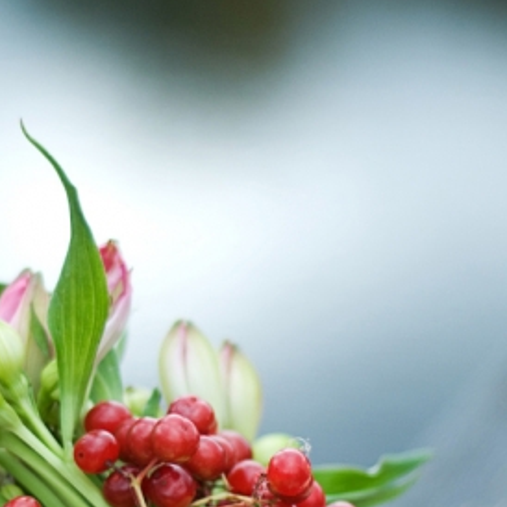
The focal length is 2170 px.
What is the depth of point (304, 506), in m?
0.503
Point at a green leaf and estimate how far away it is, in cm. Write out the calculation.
Position in the image: (74, 311)
Edge pixels: (23, 126), (71, 448)
Size in pixels = sqrt((71 - 23)**2 + (448 - 126)**2) = 326 px
Real size ~ 7.7 cm
Distance = focal length * real size / size in pixels = 2170 * 7.7 / 326 = 51.3 cm
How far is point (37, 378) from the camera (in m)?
0.538
